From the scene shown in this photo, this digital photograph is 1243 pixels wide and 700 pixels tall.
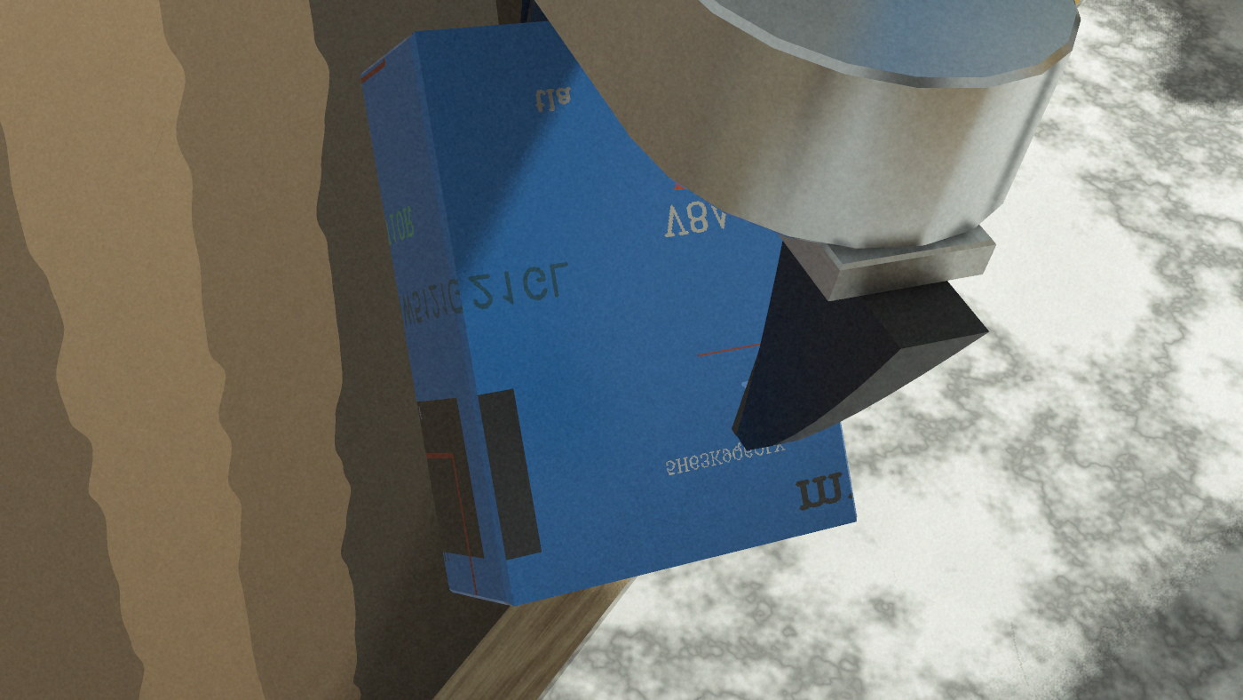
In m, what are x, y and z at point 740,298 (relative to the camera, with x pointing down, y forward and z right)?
(-0.009, 0.271, 0.020)

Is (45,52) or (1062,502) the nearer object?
(1062,502)

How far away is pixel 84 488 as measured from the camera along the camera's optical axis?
87.5 cm

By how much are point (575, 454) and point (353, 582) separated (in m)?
1.031

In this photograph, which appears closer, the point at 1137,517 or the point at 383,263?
the point at 1137,517

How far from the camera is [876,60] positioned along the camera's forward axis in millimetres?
178

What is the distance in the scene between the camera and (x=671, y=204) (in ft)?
0.875

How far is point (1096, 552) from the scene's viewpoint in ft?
1.815

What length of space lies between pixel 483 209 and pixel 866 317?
78 millimetres

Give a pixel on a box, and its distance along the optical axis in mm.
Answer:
(573,329), 258 mm

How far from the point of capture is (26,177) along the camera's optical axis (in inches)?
28.53

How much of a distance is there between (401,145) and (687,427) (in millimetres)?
66

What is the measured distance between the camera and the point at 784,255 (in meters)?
0.213

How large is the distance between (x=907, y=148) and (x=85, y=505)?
78.1 centimetres

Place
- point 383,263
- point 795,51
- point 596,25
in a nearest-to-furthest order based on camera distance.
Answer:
1. point 795,51
2. point 596,25
3. point 383,263

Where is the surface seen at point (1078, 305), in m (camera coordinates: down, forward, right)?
(-0.018, 0.639, 0.183)

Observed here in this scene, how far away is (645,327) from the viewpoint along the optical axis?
0.864 feet

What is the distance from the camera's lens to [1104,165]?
0.703 m
